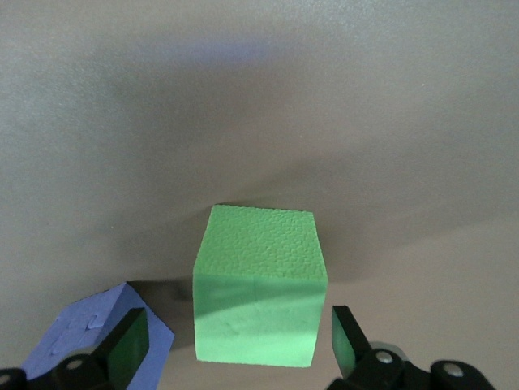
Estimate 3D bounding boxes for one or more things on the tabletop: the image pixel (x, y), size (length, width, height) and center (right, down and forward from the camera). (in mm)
- green foam block: [260, 280], [58, 58, 61], [-1, 45, 173] mm

